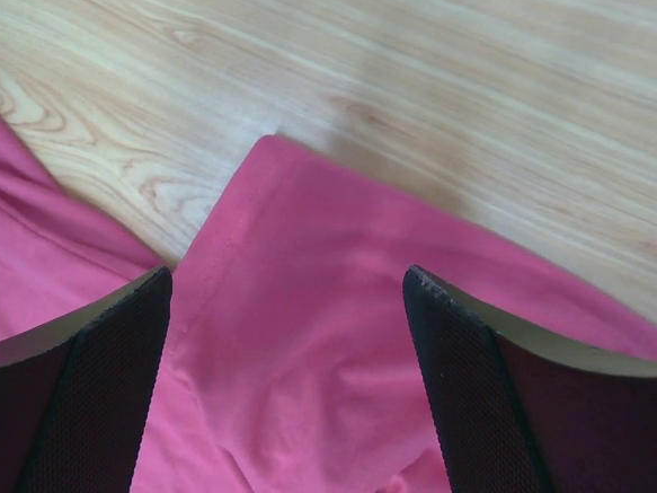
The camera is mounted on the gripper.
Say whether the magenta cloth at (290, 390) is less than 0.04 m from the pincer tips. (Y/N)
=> N.
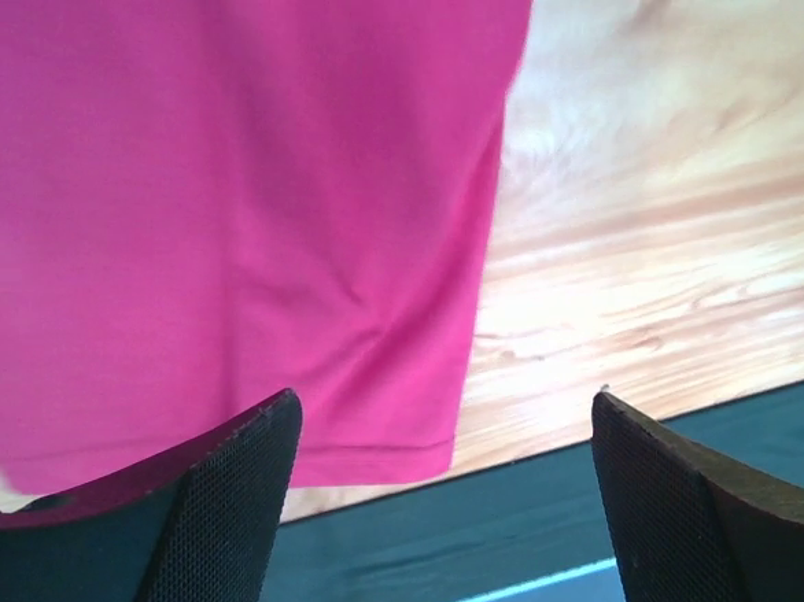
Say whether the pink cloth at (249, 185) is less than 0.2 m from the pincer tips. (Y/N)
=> Y.
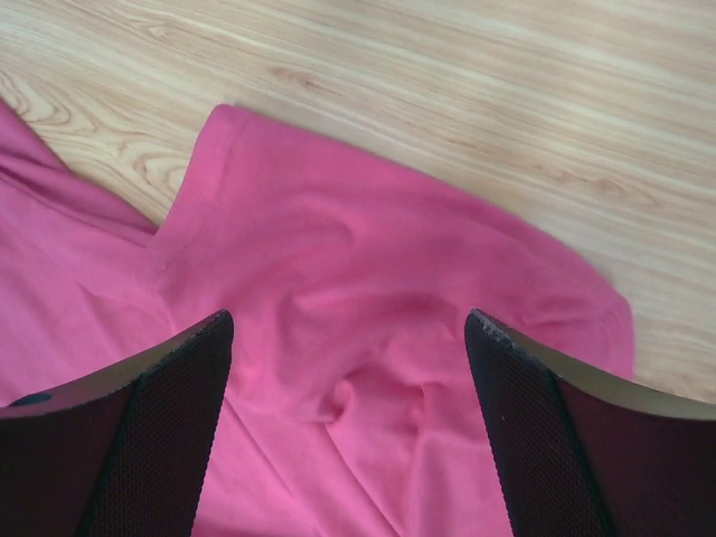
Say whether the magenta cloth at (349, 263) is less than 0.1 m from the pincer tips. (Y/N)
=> Y.
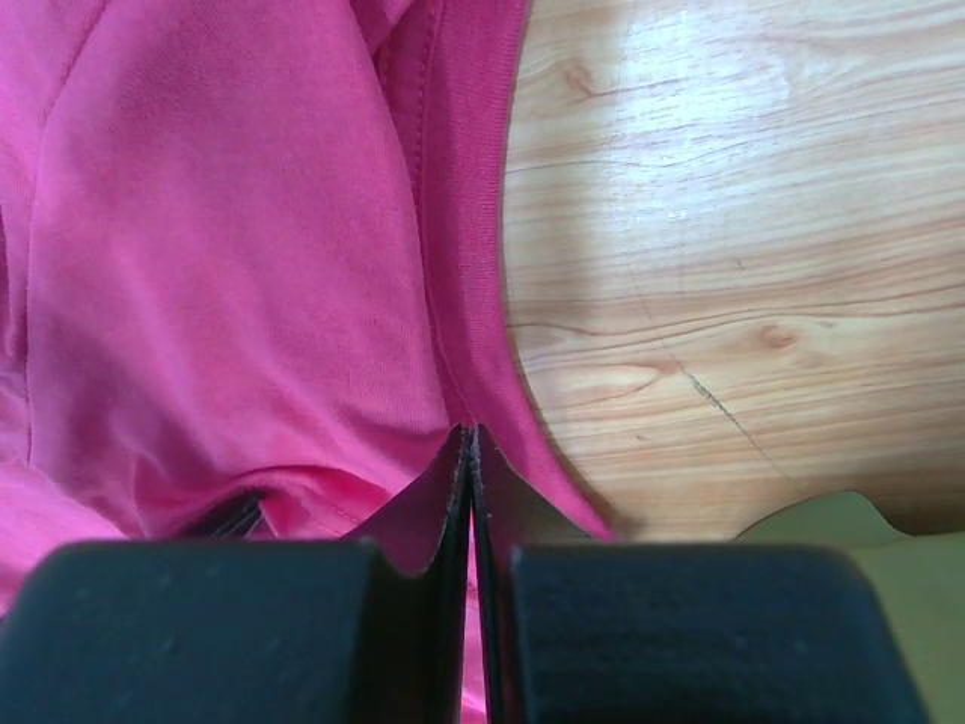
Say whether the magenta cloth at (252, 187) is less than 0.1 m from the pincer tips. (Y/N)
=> Y.
